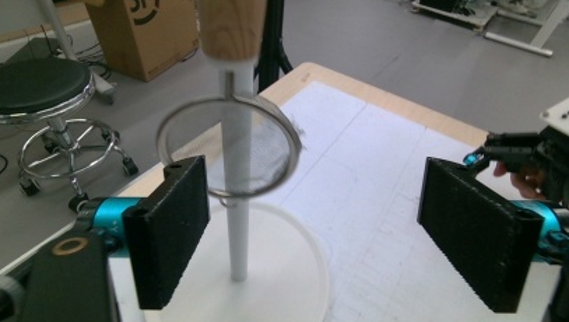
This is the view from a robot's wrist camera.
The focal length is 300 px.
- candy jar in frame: nope
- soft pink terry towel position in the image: not in the image
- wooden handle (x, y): column 231, row 25
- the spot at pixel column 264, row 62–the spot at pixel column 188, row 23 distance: 0.8 metres
